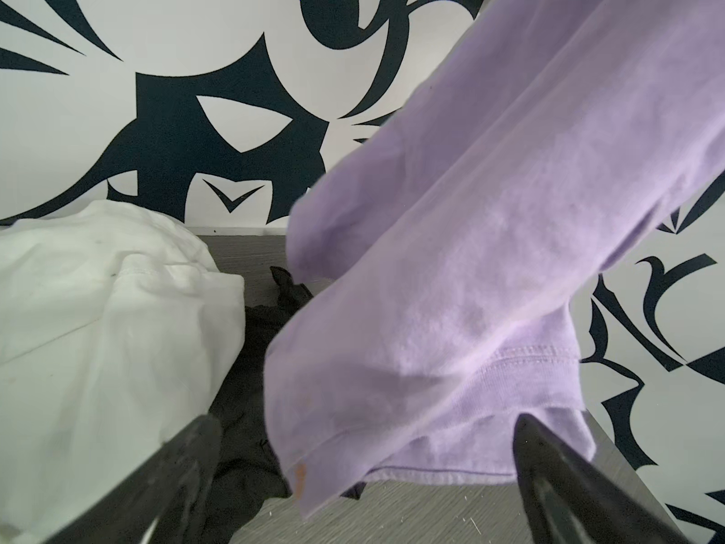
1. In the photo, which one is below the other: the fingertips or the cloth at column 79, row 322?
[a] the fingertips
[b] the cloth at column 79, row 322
a
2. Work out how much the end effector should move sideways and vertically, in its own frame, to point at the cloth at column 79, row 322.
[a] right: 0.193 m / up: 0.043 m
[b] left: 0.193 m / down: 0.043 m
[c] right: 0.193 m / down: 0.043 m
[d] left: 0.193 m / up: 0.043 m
b
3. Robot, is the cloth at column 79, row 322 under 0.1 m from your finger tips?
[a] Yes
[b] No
b
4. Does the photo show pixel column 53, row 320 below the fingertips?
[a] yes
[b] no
b
